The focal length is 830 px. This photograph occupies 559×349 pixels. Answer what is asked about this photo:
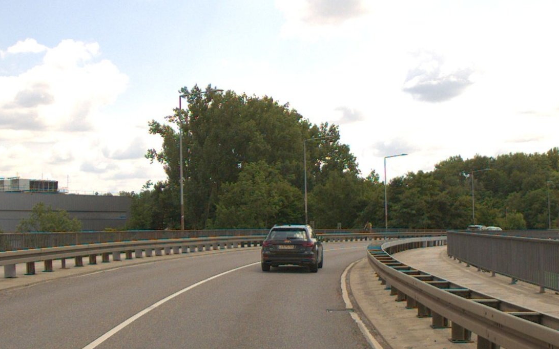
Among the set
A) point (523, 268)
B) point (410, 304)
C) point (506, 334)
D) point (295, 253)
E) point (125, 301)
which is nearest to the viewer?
point (506, 334)

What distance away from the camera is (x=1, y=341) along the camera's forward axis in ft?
33.5

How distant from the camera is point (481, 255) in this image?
75.1 feet

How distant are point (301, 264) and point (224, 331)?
13786 mm

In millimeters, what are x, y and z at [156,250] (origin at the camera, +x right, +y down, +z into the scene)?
(-5207, 3052, 34642)

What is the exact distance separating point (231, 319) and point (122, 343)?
10.3ft

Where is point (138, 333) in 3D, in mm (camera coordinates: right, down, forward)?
(-1939, 2090, 11191)

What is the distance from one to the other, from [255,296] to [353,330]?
17.1ft

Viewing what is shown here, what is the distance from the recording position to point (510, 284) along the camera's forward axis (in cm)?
1788

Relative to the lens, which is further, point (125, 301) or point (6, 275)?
point (6, 275)

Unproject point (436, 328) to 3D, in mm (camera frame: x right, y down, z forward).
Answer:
(2134, 2002, 11303)

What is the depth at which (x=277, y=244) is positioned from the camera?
25.0 m

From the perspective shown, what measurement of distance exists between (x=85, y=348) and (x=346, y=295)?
8.80 metres

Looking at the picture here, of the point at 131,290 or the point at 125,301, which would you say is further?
the point at 131,290

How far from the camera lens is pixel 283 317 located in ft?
44.6

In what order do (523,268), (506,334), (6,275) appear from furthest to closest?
(6,275), (523,268), (506,334)

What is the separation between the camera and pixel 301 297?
17587mm

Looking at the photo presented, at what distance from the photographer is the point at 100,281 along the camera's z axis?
821 inches

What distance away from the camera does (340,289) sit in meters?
19.1

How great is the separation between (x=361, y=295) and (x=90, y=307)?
569 centimetres

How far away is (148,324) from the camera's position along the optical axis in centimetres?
1222

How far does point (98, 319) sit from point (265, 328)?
9.11 feet

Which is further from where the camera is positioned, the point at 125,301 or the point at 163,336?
the point at 125,301
